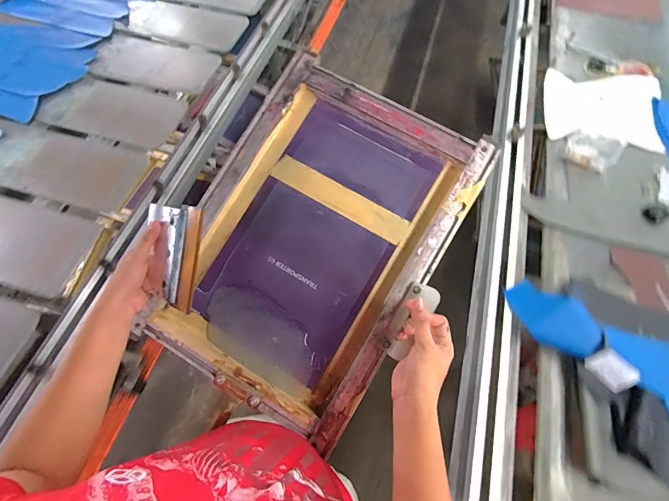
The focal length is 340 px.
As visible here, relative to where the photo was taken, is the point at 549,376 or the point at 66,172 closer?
the point at 549,376

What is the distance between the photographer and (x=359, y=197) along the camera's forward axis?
603mm

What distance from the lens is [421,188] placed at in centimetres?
59.3

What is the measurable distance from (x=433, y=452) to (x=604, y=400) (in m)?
0.503

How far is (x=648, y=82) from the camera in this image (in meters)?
0.996

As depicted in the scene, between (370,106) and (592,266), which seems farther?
(592,266)

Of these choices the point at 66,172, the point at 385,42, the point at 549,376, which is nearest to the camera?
the point at 549,376

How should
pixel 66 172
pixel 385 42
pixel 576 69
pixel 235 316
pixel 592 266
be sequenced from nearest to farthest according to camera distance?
pixel 235 316, pixel 592 266, pixel 66 172, pixel 576 69, pixel 385 42

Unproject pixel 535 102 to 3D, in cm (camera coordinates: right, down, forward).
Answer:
(58.9, -43.5, 101.0)

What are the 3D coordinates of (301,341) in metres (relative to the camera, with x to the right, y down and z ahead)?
(-0.054, 0.150, 0.568)

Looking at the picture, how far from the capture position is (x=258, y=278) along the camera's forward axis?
1.932ft

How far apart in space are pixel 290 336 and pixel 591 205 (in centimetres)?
81.4

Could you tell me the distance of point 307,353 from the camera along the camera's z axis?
1.853 feet

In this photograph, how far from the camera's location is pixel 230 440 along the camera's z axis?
1.343ft

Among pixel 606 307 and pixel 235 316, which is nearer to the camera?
pixel 235 316

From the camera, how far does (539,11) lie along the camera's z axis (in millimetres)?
1209

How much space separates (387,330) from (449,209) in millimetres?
216

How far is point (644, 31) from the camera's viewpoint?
3.736 feet

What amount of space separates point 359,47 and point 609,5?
1304mm

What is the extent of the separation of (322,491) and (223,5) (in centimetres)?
151.0

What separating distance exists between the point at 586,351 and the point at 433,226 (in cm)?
42.4

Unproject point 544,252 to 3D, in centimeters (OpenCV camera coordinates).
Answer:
(49.2, 0.6, 80.8)

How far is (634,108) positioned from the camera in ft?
3.240
